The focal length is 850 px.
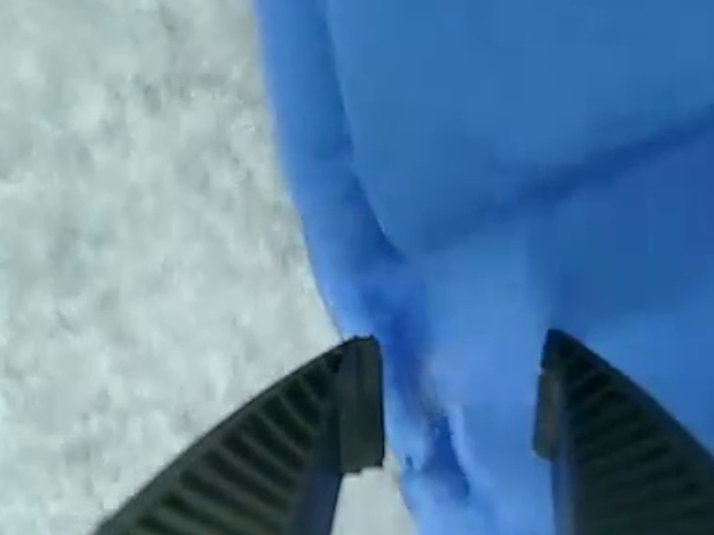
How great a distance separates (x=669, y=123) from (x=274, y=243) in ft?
0.23

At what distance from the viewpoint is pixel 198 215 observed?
0.505 ft

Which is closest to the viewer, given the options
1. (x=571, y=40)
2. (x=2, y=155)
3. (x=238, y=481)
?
(x=238, y=481)

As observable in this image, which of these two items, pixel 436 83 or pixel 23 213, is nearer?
pixel 436 83

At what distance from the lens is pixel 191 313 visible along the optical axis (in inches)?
6.30

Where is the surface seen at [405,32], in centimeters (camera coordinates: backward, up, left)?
(-13.2, 3.7, -0.8)

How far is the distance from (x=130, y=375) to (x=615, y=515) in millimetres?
103

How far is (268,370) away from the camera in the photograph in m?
0.16

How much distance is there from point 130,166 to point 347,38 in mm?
46

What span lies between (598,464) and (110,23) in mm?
105

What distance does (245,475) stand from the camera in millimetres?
102

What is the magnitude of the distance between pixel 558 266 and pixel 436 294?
2.1cm

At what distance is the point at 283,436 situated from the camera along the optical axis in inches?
4.29

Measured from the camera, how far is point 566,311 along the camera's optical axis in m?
0.14

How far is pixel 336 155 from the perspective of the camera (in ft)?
0.46

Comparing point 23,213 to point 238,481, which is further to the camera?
point 23,213

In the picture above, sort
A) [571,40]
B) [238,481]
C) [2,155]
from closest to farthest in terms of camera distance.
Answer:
[238,481]
[571,40]
[2,155]

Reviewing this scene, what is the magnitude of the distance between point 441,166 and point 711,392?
0.06 meters

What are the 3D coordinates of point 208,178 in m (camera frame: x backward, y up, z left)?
(-0.152, 0.016, 0.026)

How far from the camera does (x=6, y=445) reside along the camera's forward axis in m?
0.17

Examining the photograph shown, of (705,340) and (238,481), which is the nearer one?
(238,481)

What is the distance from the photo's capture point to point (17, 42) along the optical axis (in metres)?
0.15

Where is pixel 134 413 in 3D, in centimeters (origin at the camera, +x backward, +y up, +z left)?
(-16.8, -2.8, 4.2)
